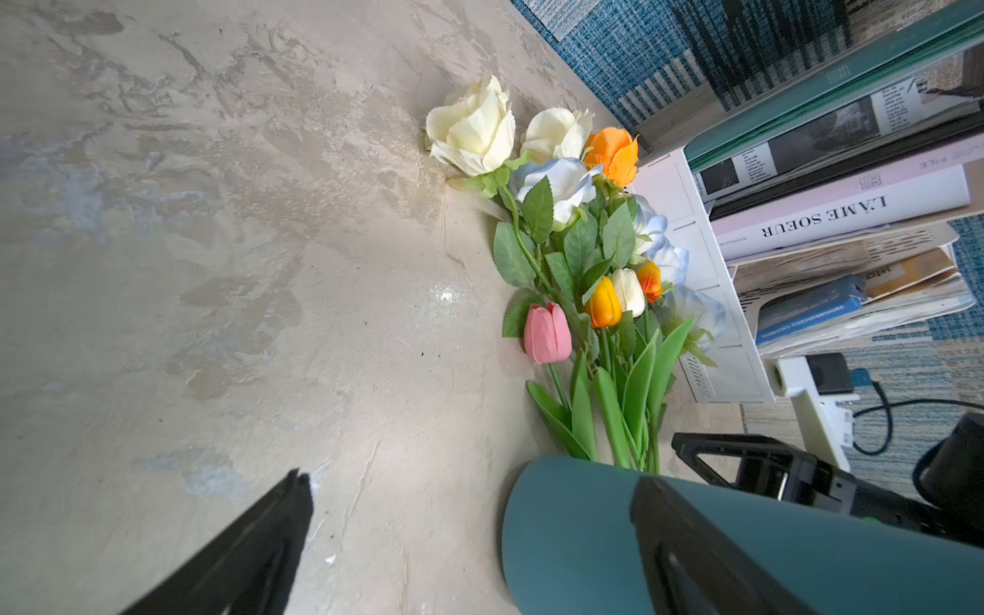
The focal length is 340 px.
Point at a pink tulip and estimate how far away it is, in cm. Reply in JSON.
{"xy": [548, 334], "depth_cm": 26.2}
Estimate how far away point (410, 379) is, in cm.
20.9
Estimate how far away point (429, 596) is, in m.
0.190
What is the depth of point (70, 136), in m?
0.136
